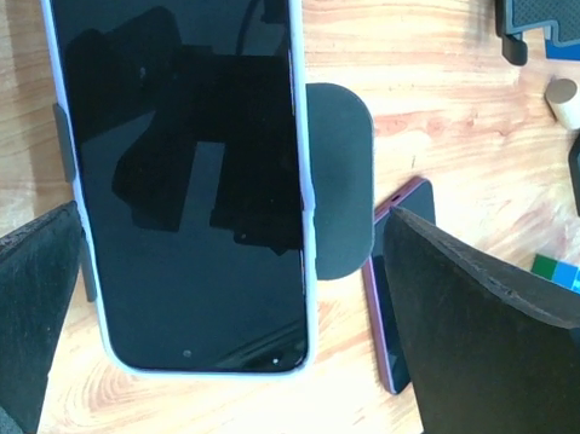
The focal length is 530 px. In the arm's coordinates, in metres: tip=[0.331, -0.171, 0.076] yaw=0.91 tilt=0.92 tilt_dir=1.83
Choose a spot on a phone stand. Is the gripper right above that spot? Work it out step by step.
Phone stand: pixel (339, 115)
Where the gripper would land: (198, 203)
Offset right in the image ~ 0.037 m
Offset up in the image ~ 0.027 m
Image right, in the arm's axes = (cos(yaw), sin(yaw)) = (cos(0.91), sin(0.91)) = (0.614, 0.790)
Image up, in the arm's axes = (-sin(yaw), cos(yaw)) = (-0.790, 0.614)
Move = offset right * image right + offset up * image up = 0.037 * (0.614, 0.790) + 0.027 * (-0.790, 0.614) = (0.001, 0.046) m
New position = tip + move = (0.331, -0.171) + (0.001, 0.046) = (0.332, -0.125) m
Length of the move = sqrt(0.001**2 + 0.046**2) = 0.046 m
Lined up (within 0.02 m)? 0.046 >= 0.02, so no
